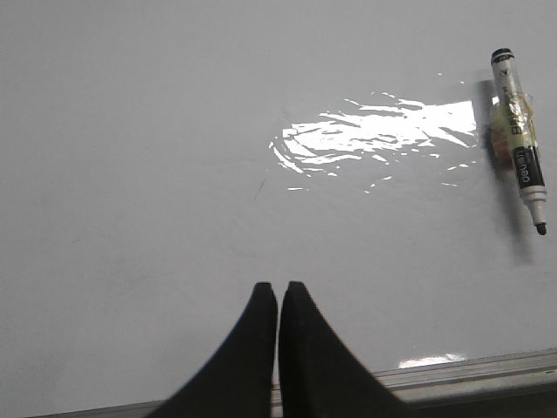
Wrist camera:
the marker z-depth:
274 mm
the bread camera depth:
bread not visible
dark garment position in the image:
not visible
camera-to-surface at 232,170 distance:
289 mm
the surface at 487,44 vs the surface at 521,337 closest:
the surface at 521,337
